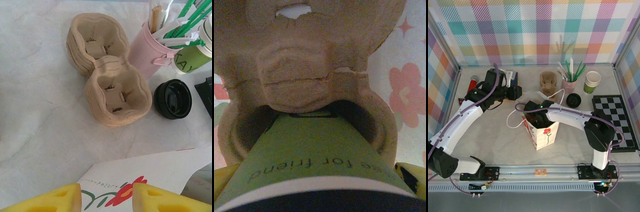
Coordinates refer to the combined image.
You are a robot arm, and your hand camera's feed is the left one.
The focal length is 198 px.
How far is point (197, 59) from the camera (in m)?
0.471
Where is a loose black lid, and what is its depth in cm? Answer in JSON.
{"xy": [172, 98], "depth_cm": 45.9}
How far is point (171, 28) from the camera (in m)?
0.328
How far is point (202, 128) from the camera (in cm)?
50.0
